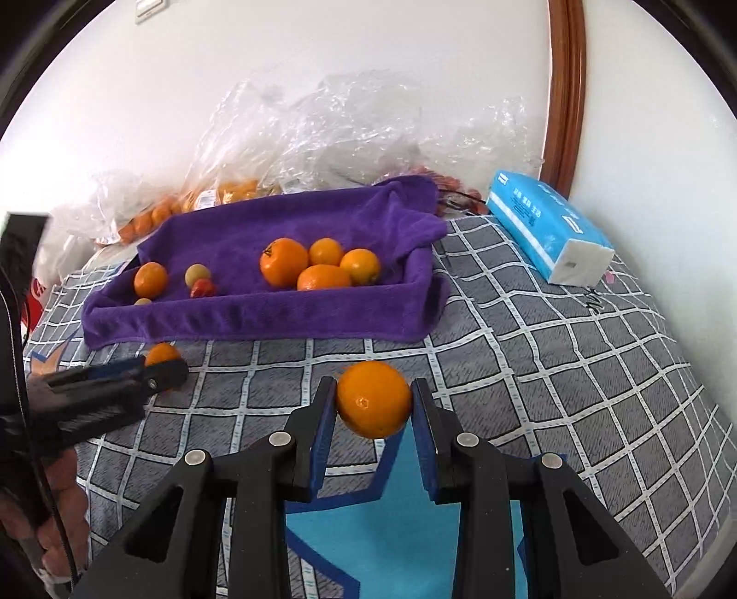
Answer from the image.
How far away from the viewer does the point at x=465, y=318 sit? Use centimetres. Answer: 19.8
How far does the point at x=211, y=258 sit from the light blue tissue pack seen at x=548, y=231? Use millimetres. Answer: 356
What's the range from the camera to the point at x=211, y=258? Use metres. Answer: 0.284
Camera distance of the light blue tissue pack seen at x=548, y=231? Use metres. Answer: 0.220
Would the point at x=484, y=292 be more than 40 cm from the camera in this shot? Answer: No
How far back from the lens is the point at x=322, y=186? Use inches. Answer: 13.8
